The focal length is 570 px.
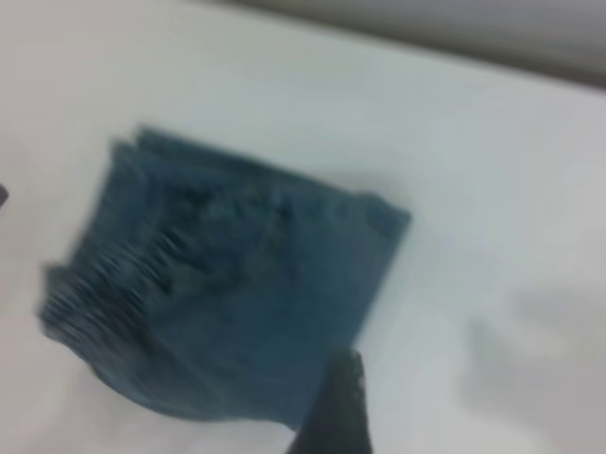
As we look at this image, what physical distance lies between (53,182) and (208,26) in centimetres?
21.8

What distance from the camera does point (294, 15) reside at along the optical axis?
570mm

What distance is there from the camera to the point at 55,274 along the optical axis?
1.815 feet

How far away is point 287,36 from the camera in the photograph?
1.769 ft

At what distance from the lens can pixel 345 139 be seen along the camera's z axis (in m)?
0.506

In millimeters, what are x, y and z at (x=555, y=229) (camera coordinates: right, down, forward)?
(196, -2, 443)

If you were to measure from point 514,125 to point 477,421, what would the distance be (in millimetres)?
234

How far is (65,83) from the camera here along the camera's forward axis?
1.948 ft

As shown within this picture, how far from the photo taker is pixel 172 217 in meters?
0.520

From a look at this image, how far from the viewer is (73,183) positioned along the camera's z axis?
573 millimetres

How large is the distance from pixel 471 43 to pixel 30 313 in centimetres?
48.5

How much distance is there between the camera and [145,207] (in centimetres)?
53.2

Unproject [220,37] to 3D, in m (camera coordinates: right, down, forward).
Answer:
(-0.075, -0.187, 0.556)

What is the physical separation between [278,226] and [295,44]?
0.179m

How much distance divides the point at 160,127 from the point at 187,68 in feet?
0.205

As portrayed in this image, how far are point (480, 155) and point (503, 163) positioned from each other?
0.73 inches

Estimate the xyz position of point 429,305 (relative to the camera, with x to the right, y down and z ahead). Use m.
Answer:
(0.105, 0.058, 0.460)

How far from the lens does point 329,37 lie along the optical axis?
52.9cm
